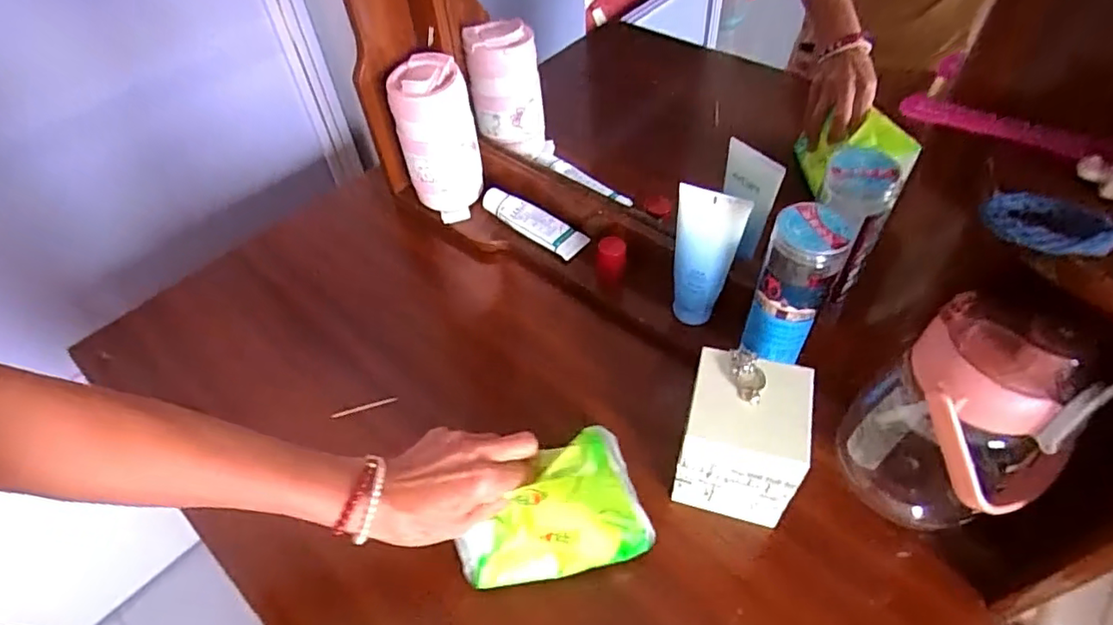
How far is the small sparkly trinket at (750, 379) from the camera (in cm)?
42.4
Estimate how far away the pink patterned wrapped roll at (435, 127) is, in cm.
63.3
